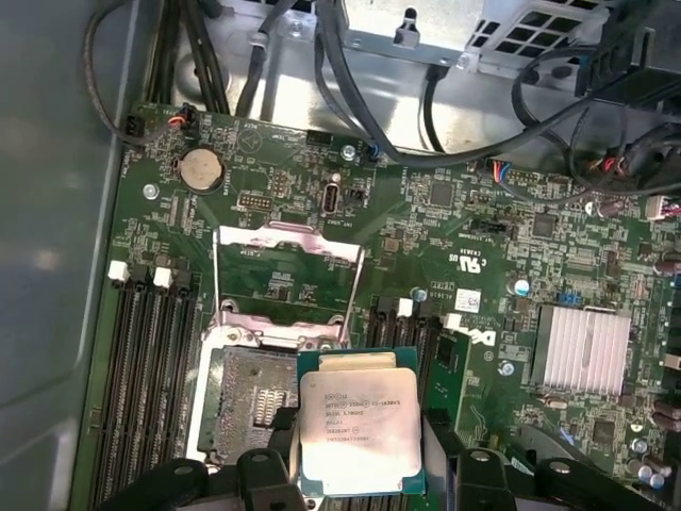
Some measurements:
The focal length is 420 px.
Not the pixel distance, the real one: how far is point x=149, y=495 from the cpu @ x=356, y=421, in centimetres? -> Approx. 7.7 cm
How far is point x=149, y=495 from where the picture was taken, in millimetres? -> Approx. 93 mm
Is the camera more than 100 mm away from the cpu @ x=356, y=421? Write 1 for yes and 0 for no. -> 1
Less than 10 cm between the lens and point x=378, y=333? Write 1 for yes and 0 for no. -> 0
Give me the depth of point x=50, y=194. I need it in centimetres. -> Approx. 16.1 cm
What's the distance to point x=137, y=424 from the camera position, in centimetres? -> Approx. 20.9 cm
